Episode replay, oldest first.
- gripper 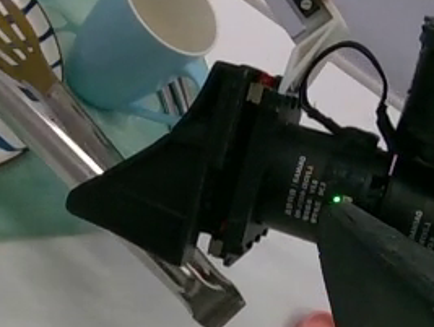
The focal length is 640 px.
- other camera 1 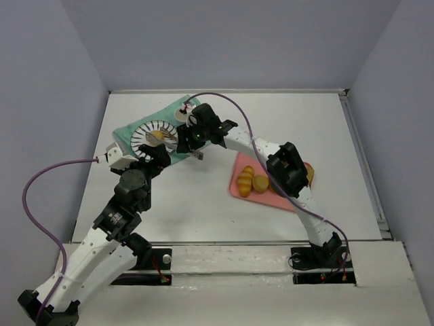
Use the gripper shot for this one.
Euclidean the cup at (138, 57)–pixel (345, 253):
0.316 m
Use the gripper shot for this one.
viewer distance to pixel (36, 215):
0.411 m
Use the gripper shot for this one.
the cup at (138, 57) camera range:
0.427 m
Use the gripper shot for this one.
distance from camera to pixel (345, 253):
0.134 m
